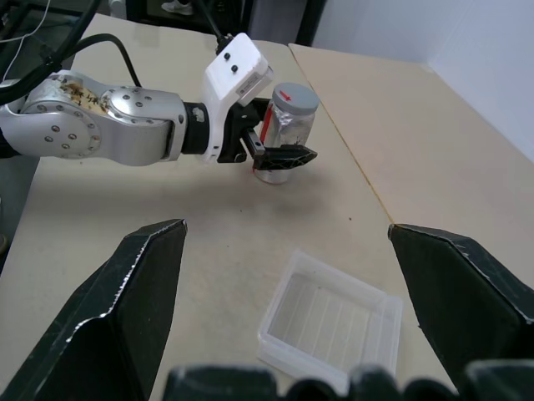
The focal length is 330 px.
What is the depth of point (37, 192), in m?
0.299
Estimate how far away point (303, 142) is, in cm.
37.0
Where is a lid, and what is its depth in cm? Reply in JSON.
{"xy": [294, 98], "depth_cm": 33.5}
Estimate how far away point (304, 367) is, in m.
0.251
